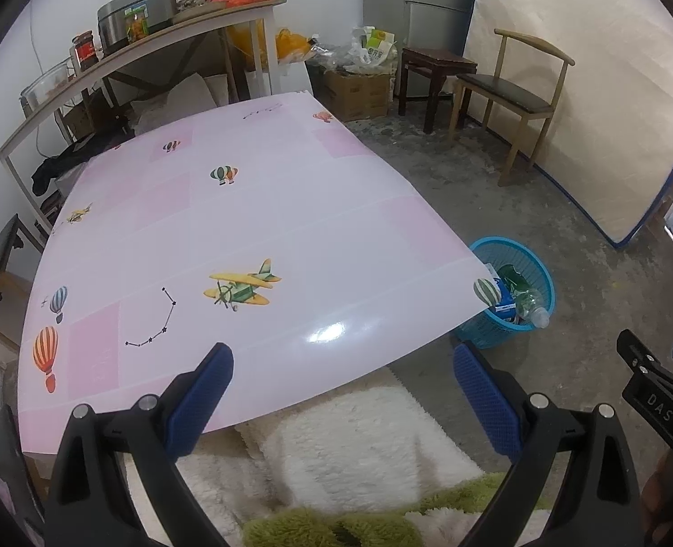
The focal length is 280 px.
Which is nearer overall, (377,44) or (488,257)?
(488,257)

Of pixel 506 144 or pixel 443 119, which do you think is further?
pixel 443 119

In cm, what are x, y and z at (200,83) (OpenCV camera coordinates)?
(-67.3, -92.2, 99.1)

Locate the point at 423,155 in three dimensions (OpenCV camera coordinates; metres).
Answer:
(0.410, -0.561, 1.187)

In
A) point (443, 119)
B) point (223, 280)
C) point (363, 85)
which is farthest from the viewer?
point (443, 119)

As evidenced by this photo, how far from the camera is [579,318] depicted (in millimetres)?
669

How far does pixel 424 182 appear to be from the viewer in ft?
3.49

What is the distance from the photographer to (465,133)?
1.34m

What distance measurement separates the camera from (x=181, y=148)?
0.40 meters

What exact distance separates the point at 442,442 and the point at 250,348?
0.17m

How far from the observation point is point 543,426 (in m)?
0.05

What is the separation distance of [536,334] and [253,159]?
2.794ft

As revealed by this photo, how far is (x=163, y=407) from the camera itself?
2.52 inches

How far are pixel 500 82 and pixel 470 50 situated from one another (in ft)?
1.93

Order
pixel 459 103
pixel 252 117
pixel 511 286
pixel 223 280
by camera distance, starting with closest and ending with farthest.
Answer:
pixel 223 280 → pixel 252 117 → pixel 511 286 → pixel 459 103

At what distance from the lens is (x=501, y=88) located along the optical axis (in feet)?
2.75

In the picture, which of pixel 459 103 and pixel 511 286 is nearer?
pixel 511 286

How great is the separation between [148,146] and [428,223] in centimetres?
56.8

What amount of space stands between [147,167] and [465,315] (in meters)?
0.53

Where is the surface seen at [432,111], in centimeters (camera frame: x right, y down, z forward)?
(50.1, -84.6, 120.8)

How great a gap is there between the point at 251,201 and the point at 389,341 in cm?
21.3

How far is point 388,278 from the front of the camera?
23.0 cm

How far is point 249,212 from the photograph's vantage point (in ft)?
0.94
